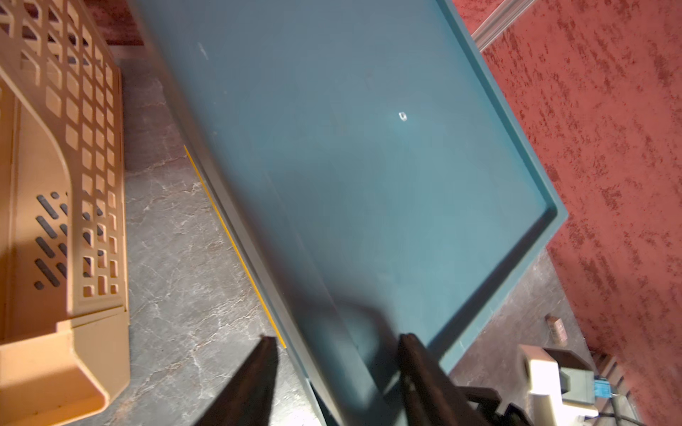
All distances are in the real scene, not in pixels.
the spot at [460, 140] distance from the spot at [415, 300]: 10 centimetres
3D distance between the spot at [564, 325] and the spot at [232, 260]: 64 centimetres
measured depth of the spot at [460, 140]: 14 centimetres
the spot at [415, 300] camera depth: 10 centimetres
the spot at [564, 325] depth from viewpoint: 48 centimetres
